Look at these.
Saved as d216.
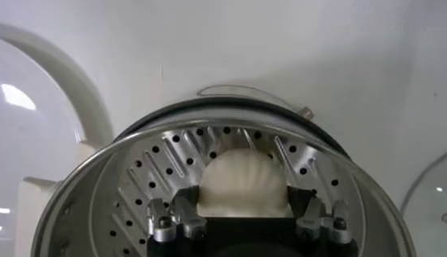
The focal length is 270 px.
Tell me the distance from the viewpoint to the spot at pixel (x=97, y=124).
The camera is 394 millimeters from the spot at pixel (x=97, y=124).

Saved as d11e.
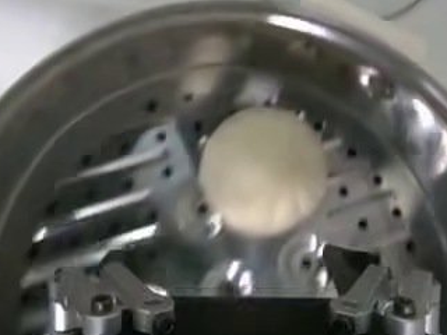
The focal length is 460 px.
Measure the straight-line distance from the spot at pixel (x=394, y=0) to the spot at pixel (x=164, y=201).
It's about 384 millimeters.

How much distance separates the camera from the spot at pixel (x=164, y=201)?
The spot at pixel (x=164, y=201) sits about 287 millimeters away.

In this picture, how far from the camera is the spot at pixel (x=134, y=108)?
Approximately 297 millimeters.

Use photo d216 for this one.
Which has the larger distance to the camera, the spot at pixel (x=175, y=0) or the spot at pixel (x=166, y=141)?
My answer is the spot at pixel (x=175, y=0).

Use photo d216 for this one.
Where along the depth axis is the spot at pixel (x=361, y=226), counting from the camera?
The camera is 269 millimeters from the spot at pixel (x=361, y=226).

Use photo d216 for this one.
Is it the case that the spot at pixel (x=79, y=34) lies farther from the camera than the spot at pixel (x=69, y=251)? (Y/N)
Y.

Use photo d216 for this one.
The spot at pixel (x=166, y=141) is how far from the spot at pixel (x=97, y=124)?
Approximately 199 millimeters.

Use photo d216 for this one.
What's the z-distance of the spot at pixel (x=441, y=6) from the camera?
Maybe 347 millimeters.

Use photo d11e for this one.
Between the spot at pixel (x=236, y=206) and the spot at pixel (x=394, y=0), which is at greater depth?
Probably the spot at pixel (x=394, y=0).

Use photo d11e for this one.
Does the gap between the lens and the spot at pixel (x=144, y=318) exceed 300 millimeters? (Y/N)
N.

